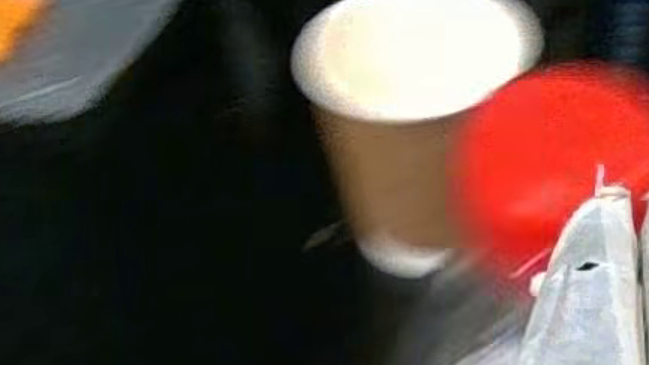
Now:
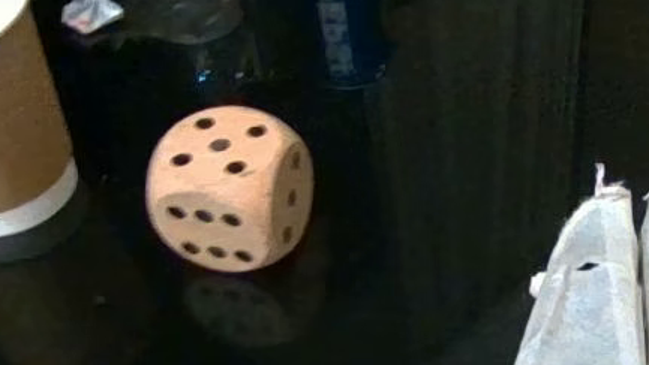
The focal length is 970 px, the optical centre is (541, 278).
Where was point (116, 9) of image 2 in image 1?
hidden
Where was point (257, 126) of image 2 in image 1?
out of view
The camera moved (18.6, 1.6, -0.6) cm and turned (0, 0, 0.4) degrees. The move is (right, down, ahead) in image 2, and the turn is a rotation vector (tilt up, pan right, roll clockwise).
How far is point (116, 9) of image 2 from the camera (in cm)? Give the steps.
Match in image 1: hidden, so can't triangulate
Depth by eye ~ 50.2 cm
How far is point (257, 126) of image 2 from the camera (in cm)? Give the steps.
Match in image 1: out of view, so can't triangulate
Depth by eye ~ 38.1 cm
